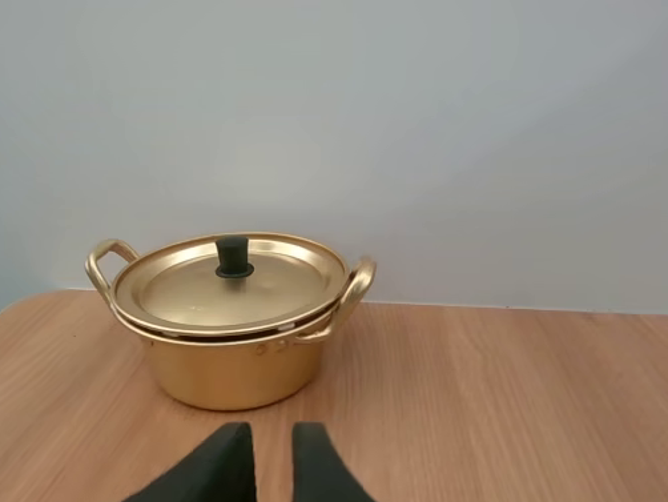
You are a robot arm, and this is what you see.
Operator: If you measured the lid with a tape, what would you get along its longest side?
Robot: Roughly 16.1 cm.
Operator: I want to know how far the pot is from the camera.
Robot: That's 32.8 cm.
